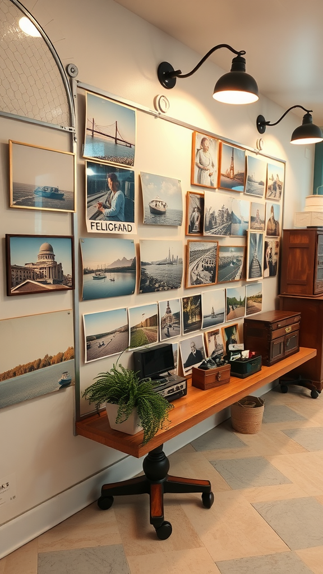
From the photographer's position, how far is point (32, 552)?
2.09m

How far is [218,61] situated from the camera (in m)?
3.26

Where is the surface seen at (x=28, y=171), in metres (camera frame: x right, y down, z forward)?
(-0.61, -0.53, 2.01)

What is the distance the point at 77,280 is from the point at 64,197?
1.45 feet

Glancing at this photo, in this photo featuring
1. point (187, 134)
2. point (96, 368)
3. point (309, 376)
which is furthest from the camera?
point (309, 376)

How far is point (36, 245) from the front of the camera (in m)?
2.09

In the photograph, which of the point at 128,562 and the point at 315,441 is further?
the point at 315,441

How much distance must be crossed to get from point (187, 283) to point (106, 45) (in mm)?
1569

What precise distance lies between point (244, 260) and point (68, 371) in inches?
82.8

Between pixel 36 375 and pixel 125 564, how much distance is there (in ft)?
3.22

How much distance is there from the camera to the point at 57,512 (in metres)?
2.31

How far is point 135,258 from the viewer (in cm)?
267

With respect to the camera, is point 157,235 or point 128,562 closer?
point 128,562

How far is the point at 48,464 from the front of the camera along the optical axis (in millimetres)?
2260

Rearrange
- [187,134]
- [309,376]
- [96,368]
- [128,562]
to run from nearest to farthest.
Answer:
[128,562]
[96,368]
[187,134]
[309,376]

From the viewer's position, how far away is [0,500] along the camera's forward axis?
2.04 m

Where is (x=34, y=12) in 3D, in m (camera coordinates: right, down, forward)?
(-0.58, -1.26, 2.00)

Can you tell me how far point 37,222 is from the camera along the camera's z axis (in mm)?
2100

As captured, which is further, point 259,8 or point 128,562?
point 259,8

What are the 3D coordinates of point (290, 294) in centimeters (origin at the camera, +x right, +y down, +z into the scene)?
(133, 7, 447)

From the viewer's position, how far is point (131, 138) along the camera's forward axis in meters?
2.56

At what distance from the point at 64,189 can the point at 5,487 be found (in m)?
1.46

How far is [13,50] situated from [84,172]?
64 centimetres
